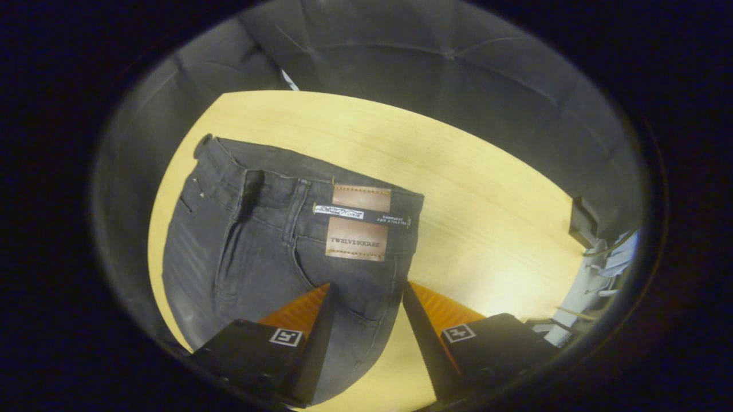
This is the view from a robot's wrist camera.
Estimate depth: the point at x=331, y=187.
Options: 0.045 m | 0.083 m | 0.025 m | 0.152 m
0.152 m
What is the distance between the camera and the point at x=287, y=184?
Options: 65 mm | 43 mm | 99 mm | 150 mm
150 mm
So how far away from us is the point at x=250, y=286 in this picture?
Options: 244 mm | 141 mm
141 mm
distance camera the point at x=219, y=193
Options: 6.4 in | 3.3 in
6.4 in
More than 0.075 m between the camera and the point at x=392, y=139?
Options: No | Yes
Yes
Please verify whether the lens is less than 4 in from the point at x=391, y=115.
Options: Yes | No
No
